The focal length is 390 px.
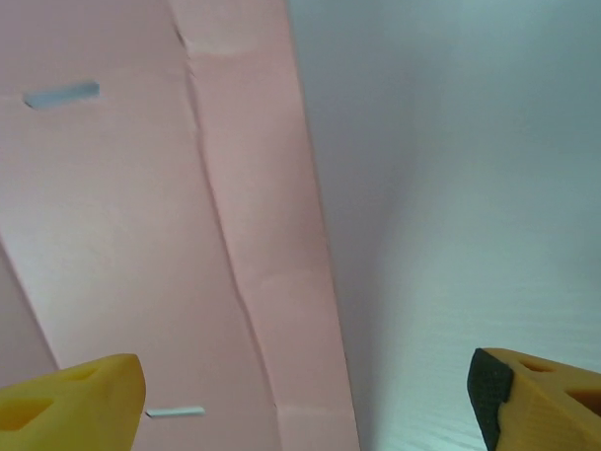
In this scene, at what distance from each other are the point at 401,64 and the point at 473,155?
0.057m

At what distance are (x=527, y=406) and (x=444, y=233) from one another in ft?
0.274

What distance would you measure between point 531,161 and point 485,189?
0.018 m

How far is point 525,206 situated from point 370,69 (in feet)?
0.328

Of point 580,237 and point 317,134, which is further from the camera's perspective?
point 317,134

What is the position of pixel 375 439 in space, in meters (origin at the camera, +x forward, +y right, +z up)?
(0.169, 0.033, -0.095)

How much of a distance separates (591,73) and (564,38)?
15 mm

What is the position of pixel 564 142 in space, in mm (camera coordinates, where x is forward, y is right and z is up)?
(117, 82, 26)

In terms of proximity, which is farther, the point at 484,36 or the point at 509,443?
the point at 484,36

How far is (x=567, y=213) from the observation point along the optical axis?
0.377ft

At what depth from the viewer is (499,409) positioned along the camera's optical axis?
0.267 feet

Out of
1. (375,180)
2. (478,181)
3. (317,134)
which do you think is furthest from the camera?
(317,134)

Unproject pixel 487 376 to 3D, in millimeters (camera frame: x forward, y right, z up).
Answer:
(86, 42, -34)

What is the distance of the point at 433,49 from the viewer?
0.513ft

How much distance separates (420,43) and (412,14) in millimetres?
16

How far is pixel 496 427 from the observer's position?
8.3 cm

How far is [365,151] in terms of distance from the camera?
0.604ft

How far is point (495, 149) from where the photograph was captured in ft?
0.438

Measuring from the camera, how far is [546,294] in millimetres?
118

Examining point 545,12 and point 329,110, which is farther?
point 329,110

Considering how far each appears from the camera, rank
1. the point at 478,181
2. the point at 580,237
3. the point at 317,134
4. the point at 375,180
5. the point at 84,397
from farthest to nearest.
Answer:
the point at 317,134 → the point at 375,180 → the point at 478,181 → the point at 580,237 → the point at 84,397

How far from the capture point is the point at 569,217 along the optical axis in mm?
114

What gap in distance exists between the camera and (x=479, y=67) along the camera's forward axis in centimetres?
14.0
